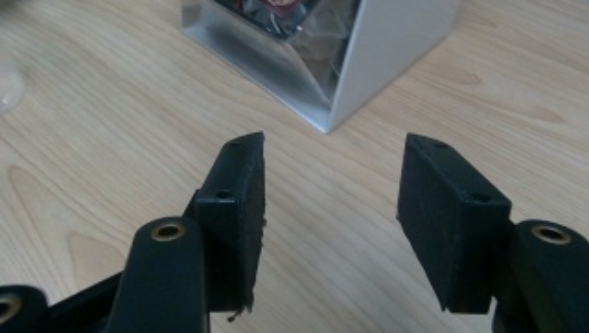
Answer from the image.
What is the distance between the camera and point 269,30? 163 mm.
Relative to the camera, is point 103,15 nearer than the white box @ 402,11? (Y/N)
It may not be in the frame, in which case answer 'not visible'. N.
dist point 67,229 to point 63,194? 21 mm.
